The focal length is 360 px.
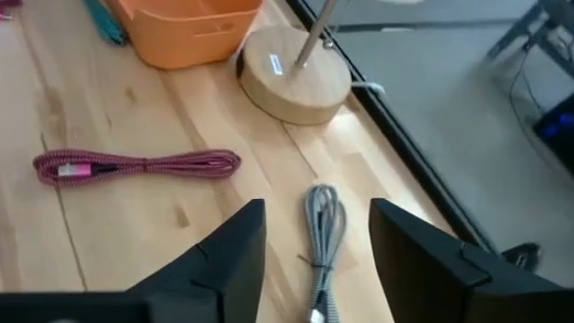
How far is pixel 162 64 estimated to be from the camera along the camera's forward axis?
38.6 centimetres

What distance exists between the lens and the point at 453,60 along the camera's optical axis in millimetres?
2400

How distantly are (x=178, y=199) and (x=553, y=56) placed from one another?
3028 millimetres

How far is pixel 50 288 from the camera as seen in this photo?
251 mm

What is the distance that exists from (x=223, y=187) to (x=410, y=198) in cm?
21.9

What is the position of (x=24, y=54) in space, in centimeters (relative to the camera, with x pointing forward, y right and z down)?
(34.7, -25.5, -10.4)

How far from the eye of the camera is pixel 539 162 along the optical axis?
2.078 metres

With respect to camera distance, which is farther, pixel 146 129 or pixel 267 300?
pixel 146 129

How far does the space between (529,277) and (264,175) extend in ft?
1.019

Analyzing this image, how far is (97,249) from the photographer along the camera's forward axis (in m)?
0.275

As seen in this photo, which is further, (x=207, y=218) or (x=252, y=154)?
(x=252, y=154)

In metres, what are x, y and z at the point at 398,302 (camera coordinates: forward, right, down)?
(0.086, 0.027, 0.034)

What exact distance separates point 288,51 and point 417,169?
214 millimetres

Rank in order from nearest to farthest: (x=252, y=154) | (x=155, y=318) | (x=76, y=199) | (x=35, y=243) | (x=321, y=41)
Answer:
(x=155, y=318)
(x=35, y=243)
(x=76, y=199)
(x=252, y=154)
(x=321, y=41)

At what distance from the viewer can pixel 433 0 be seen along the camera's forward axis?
9.319 feet

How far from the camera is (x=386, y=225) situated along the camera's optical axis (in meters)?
0.091

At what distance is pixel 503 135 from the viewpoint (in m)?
2.102

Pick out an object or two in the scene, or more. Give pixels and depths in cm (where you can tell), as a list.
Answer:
- orange bin (178,6): 45.8 cm
- grey cable (321,246)
